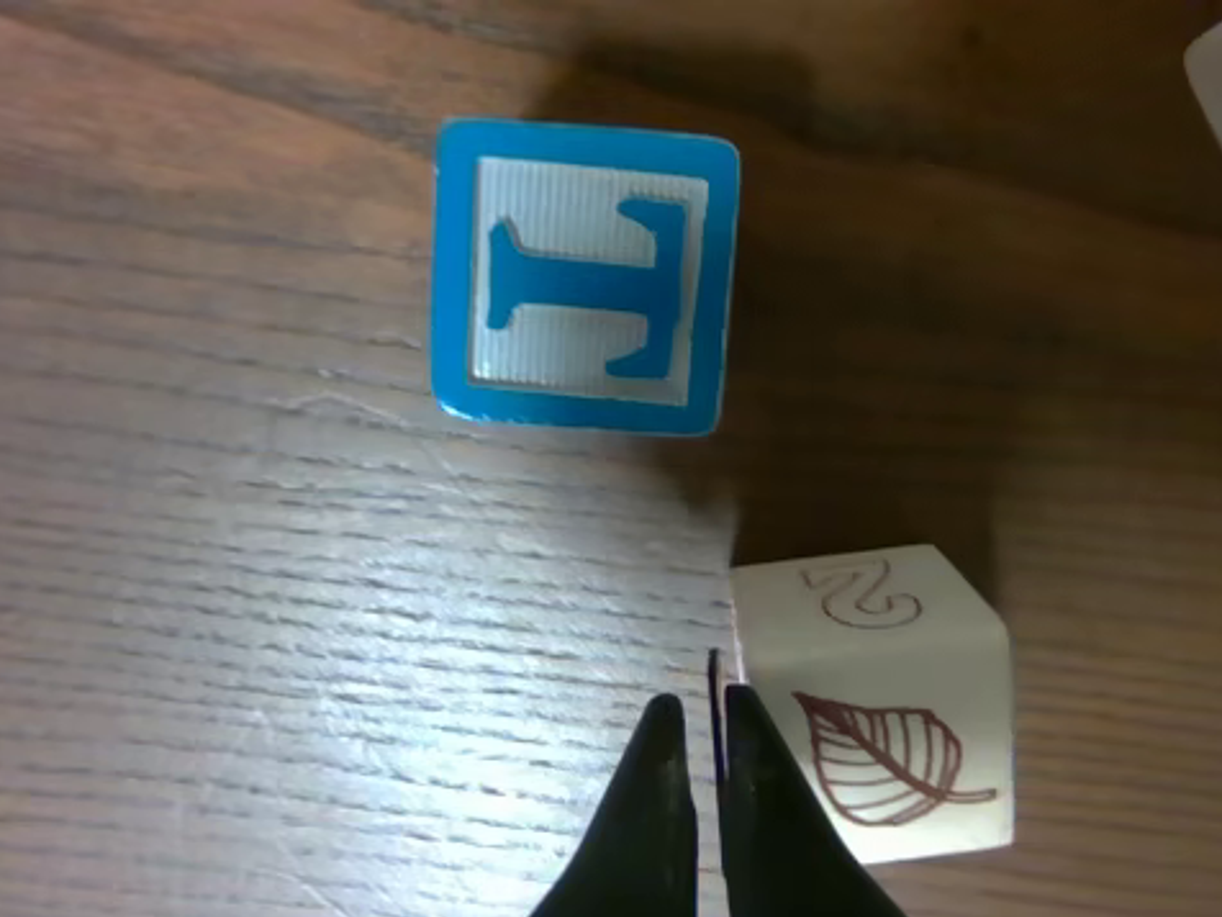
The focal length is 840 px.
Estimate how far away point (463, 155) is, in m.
0.081
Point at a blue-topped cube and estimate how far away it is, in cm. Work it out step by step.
Pixel: (589, 214)
Edge pixels: (434, 265), (731, 288)
Apparent size = √((731 - 434)² + (288 - 265)²) = 298 px
Real size ≈ 3.0 cm
Distance = focal length · real size / apparent size = 840 · 3.0 / 298 = 8.5 cm
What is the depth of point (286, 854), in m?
0.134
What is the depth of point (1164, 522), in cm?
12.4
